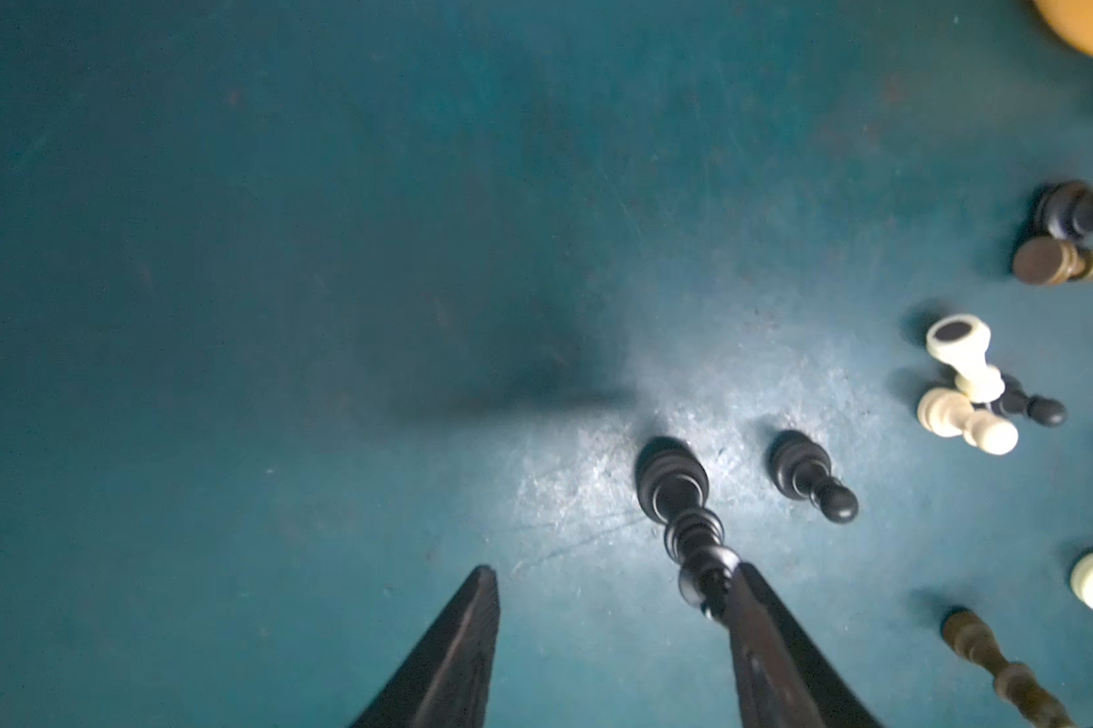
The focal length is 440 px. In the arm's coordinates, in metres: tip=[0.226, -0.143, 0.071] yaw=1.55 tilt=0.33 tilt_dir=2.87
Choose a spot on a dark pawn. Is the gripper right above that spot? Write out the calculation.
Dark pawn: at (802, 477)
Spot straight below the gripper: (595, 474)
Error right in the picture ≈ 0.070 m
Error up in the picture ≈ 0.002 m
Picture right, in the arm's axes = (cos(yaw), sin(yaw)) = (cos(1.55), sin(1.55)) = (0.021, 1.000)
Picture up, in the arm's axes = (-sin(yaw), cos(yaw)) = (-1.000, 0.021)
Move = error right × picture right + error up × picture up = 0.070 × (0.021, 1.000) + 0.002 × (-1.000, 0.021) = (-0.001, 0.070) m
New position = tip + move = (0.226, -0.143) + (-0.001, 0.070) = (0.225, -0.073) m
Length of the move = √((-0.001)² + 0.070²) = 0.070 m
Lined up (within 0.02 m)? 0.070 ≥ 0.02, so no
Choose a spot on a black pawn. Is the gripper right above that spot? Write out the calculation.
Black pawn: at (1074, 210)
Spot straight below the gripper: (595, 474)
Error right in the picture ≈ 0.156 m
Error up in the picture ≈ 0.085 m
Picture right, in the arm's axes = (cos(yaw), sin(yaw)) = (cos(1.55), sin(1.55)) = (0.021, 1.000)
Picture up, in the arm's axes = (-sin(yaw), cos(yaw)) = (-1.000, 0.021)
Move = error right × picture right + error up × picture up = 0.156 × (0.021, 1.000) + 0.085 × (-1.000, 0.021) = (-0.082, 0.158) m
New position = tip + move = (0.226, -0.143) + (-0.082, 0.158) = (0.144, 0.015) m
Length of the move = √((-0.082)² + 0.158²) = 0.178 m
Lined up (within 0.02 m)? 0.178 ≥ 0.02, so no
